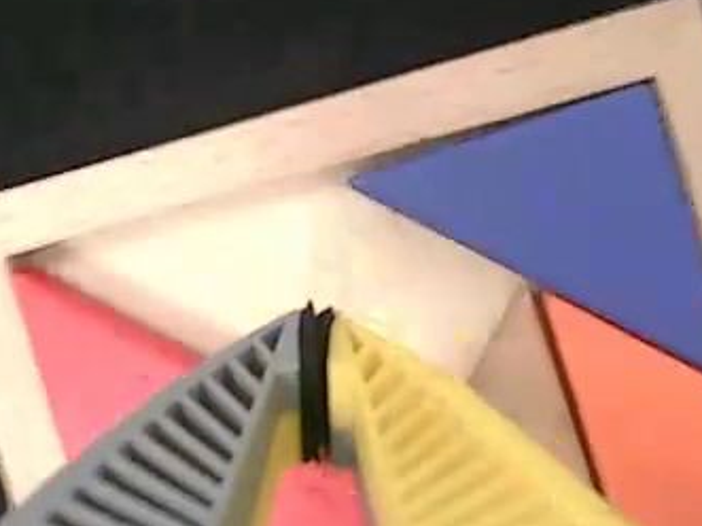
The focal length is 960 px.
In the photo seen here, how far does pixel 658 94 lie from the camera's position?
145mm

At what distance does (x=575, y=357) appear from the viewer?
14.9 centimetres

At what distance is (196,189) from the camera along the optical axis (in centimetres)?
14.7

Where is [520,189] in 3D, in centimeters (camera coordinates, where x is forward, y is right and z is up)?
(14.6, 2.6, 1.1)

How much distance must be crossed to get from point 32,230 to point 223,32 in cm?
4.2

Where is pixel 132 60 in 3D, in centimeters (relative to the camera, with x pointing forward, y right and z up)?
(14.9, -3.4, 3.1)

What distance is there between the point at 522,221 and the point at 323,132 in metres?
0.033

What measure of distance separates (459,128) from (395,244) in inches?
0.81

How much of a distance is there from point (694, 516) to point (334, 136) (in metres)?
0.081

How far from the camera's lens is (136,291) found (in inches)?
5.93

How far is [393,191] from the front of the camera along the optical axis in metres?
0.145

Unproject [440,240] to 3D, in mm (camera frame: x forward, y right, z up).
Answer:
(150, 14, 3)

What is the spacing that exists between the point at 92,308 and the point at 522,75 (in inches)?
2.93

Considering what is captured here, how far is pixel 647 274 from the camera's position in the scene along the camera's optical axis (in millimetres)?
149

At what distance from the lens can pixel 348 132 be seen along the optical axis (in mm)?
147

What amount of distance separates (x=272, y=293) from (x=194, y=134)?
0.028 metres

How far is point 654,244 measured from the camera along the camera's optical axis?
14.8cm

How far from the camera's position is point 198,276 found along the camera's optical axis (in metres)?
0.150
